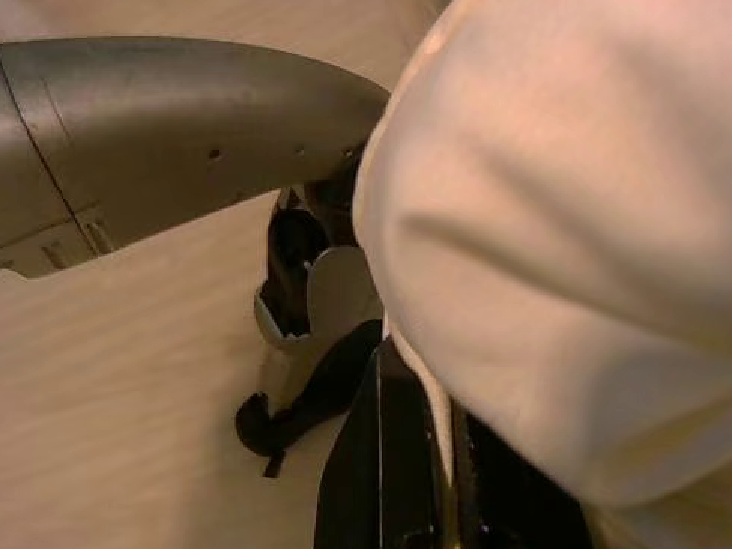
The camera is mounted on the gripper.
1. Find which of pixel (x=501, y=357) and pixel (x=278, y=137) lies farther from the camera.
Pixel (x=278, y=137)
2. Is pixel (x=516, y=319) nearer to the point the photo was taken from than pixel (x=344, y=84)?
Yes
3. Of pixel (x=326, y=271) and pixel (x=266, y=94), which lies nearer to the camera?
Pixel (x=266, y=94)
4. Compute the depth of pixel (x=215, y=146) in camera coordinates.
27 centimetres
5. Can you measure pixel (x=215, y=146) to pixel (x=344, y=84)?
8 centimetres
